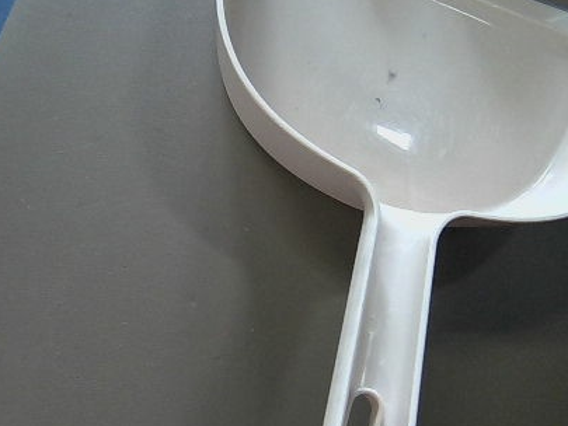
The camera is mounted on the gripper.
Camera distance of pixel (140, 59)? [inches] 12.8 inches or so.
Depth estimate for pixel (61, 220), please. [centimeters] Depth: 29.9 centimeters.
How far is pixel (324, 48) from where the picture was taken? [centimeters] Around 35.0 centimeters.
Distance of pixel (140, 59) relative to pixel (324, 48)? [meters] That's roughly 0.097 meters.
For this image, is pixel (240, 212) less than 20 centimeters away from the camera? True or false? false
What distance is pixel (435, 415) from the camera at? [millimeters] About 323 millimeters.
